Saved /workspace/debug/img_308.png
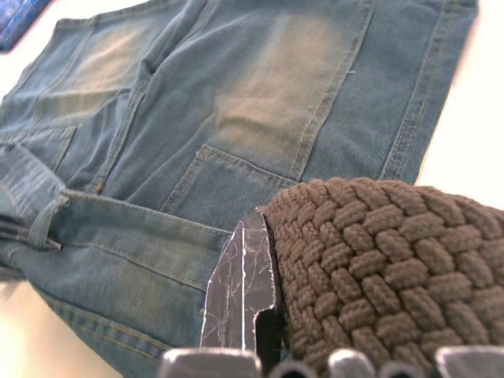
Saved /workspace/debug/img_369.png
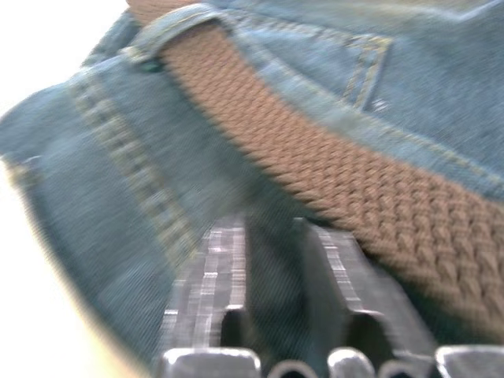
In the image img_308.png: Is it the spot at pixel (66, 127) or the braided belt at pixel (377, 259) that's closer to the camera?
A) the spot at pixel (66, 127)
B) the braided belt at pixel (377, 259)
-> B
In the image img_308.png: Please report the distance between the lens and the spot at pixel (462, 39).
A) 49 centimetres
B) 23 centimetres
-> B
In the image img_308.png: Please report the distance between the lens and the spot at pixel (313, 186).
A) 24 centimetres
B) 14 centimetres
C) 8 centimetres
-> C
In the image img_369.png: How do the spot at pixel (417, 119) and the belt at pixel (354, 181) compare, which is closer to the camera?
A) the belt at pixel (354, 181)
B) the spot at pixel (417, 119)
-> A
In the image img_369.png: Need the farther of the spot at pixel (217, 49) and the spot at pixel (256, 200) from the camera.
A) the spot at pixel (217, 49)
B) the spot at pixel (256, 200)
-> A
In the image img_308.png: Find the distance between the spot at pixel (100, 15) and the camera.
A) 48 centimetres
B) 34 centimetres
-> A
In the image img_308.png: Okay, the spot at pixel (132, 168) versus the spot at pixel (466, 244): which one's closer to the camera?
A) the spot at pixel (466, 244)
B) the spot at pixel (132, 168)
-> A
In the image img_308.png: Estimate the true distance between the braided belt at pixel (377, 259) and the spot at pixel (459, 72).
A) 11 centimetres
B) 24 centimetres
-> B
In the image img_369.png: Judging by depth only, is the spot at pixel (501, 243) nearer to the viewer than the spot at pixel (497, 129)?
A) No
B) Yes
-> B
